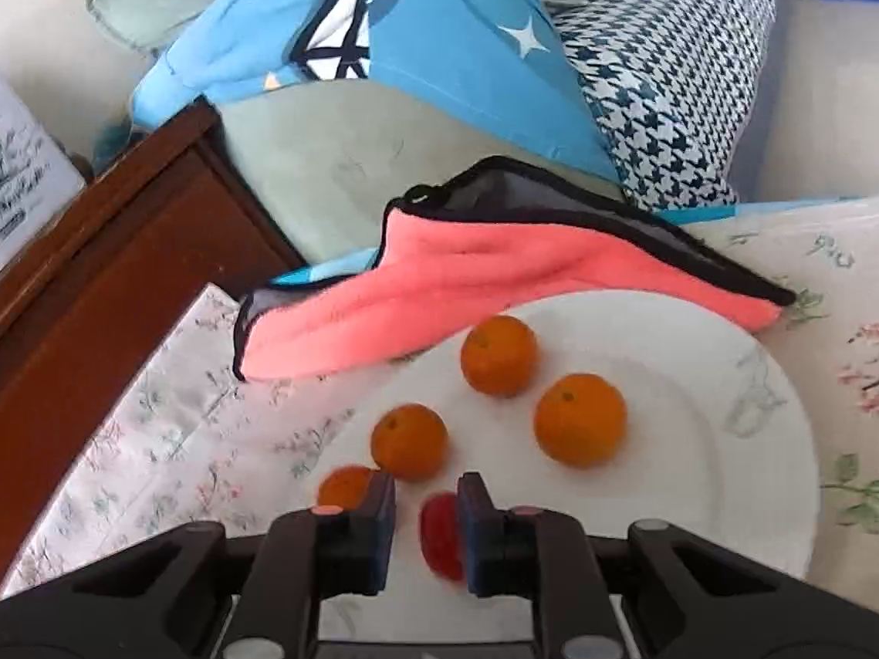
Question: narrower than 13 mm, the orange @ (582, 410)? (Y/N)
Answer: N.

